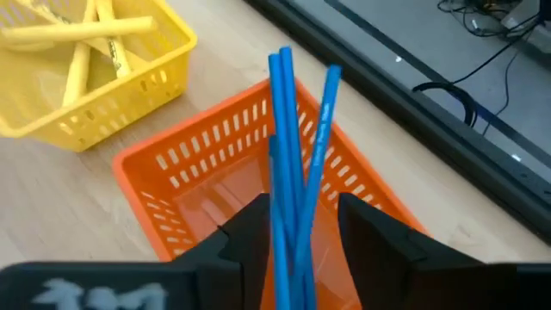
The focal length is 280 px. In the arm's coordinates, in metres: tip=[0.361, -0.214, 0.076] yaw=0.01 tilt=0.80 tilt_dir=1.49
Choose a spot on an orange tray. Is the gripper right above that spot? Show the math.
Orange tray: pixel (192, 173)
Going straight down, the gripper lands at: (280, 236)
Offset right in the picture ≈ -0.060 m
Offset up in the picture ≈ 0.037 m
Picture right, in the arm's axes = (cos(yaw), sin(yaw)) = (cos(0.01), sin(0.01)) = (1.000, 0.010)
Picture up, in the arm's axes = (-sin(yaw), cos(yaw)) = (-0.010, 1.000)
Move = offset right × picture right + offset up × picture up = -0.060 × (1.000, 0.010) + 0.037 × (-0.010, 1.000) = (-0.060, 0.036) m
New position = tip + move = (0.361, -0.214) + (-0.060, 0.036) = (0.301, -0.178) m
Length of the move = √((-0.060)² + 0.036²) = 0.070 m
Lined up (within 0.02 m)? 0.070 ≥ 0.02, so no
